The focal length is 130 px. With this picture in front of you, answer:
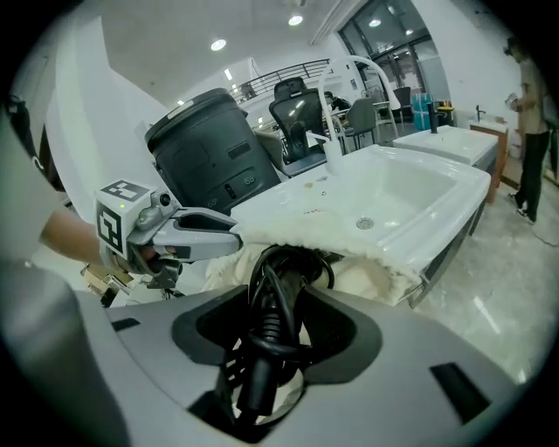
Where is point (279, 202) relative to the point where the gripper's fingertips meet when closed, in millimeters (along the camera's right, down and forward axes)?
(10, -121, 362)

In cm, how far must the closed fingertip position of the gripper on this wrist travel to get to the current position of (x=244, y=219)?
40.0

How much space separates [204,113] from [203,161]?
24.1cm

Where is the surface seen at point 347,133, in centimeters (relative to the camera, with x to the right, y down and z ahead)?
(90.7, -118.7, 145.4)

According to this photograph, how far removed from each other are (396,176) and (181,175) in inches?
36.59

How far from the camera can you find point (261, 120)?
14.655 feet

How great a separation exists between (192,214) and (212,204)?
548mm

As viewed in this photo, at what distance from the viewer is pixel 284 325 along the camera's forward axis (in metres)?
0.085

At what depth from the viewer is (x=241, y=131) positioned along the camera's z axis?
577 millimetres

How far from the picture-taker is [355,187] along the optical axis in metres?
0.438

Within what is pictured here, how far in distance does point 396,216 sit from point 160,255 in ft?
1.911

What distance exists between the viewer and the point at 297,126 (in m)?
1.066

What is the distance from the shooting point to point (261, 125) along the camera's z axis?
4556 mm

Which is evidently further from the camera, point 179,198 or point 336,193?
point 179,198

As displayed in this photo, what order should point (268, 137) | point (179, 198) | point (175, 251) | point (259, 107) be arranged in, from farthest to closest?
point (259, 107) > point (268, 137) > point (179, 198) > point (175, 251)

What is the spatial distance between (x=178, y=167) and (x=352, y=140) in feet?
6.607

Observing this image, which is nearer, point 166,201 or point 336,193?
point 166,201

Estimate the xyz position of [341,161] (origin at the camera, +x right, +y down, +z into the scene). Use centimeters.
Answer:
(21.5, -20.9, 41.2)

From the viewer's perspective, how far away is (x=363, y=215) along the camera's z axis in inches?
17.17

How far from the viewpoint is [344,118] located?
140.0 cm

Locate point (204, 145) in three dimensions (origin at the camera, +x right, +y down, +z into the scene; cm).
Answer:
(-35.4, -36.6, 53.1)

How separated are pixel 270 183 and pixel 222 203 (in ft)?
0.938

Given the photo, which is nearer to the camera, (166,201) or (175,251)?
(175,251)

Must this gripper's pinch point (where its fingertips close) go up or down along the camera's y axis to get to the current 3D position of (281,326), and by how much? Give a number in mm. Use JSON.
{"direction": "down", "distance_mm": 28}

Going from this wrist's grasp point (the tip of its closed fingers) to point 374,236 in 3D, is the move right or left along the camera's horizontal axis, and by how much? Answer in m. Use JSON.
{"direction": "right", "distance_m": 0.317}

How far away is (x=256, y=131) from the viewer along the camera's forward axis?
70.7 cm

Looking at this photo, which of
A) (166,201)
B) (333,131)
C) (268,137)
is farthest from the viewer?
(268,137)
